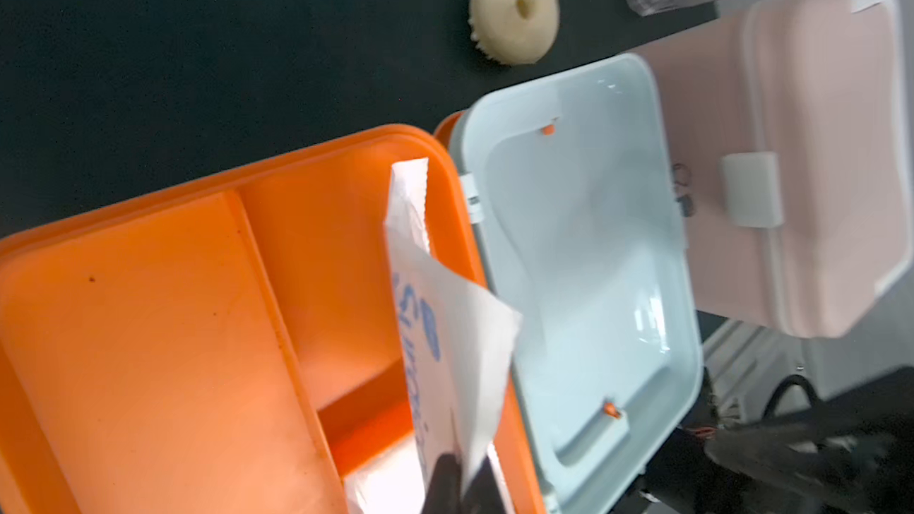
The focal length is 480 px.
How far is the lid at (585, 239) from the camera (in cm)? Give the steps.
True size ≈ 21.7 cm
Endpoints: (542, 78), (644, 462)
Size in the image = sqrt((644 - 542)^2 + (462 - 78)^2) = 397 px
Distance from the camera = focal length * true size / size in the image = 480 * 21.7 / 397 = 26.2 cm
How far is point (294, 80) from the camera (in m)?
0.279
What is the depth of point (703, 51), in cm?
32.4
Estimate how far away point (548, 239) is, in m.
0.262
